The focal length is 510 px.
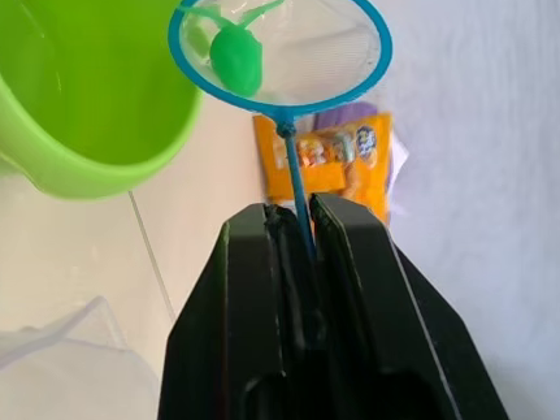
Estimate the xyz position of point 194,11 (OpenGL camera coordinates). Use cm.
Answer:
(-3.0, 6.9, -17.3)

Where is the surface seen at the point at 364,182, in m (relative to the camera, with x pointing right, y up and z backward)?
(0.077, 0.025, -0.472)

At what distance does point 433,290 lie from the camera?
2.67 inches

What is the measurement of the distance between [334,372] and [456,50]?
0.611 metres

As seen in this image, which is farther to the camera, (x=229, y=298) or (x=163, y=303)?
(x=163, y=303)

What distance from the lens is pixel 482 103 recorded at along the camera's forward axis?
623mm

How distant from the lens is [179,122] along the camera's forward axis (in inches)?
8.02

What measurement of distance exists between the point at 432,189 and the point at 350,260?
0.665 m

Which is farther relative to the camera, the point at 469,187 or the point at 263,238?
the point at 469,187

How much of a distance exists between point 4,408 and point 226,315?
0.207 meters

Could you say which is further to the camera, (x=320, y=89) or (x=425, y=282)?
(x=320, y=89)

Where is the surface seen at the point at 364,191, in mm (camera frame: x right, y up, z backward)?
(77, 17, -474)

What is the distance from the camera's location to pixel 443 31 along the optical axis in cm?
59.5

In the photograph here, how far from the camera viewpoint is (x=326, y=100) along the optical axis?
0.532 feet

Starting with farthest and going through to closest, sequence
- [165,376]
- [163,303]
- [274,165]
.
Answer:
1. [274,165]
2. [163,303]
3. [165,376]

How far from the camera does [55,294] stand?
0.247 metres

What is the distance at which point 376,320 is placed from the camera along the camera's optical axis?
0.202 ft

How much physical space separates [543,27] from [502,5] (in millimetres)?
51

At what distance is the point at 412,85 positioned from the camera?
2.085 ft

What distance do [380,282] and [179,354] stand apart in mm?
27

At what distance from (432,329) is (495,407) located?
1.1 cm

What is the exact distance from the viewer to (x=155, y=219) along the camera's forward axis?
0.337 metres

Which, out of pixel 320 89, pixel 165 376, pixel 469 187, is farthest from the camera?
pixel 469 187
